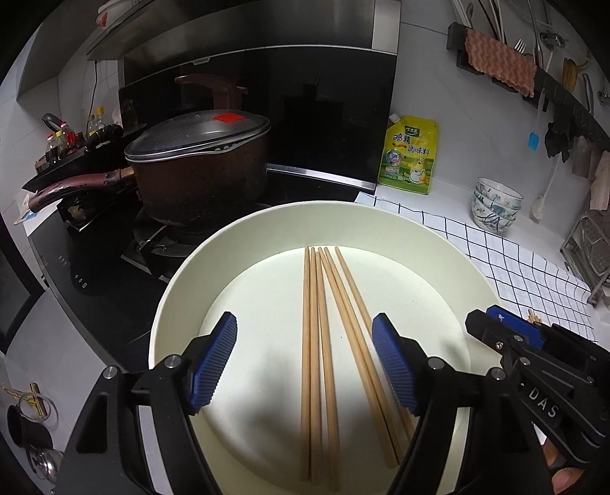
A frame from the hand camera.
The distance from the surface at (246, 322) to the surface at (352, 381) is 4.2 inches.
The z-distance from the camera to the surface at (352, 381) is 6.5 inches.
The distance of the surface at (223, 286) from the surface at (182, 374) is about 6.4 inches.
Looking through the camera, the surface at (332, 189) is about 18.2 inches away.
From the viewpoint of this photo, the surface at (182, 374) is 2.7 inches away.
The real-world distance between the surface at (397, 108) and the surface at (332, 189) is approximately 9.8 inches.
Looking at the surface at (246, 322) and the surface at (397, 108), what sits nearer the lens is the surface at (246, 322).
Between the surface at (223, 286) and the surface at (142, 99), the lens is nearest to the surface at (223, 286).
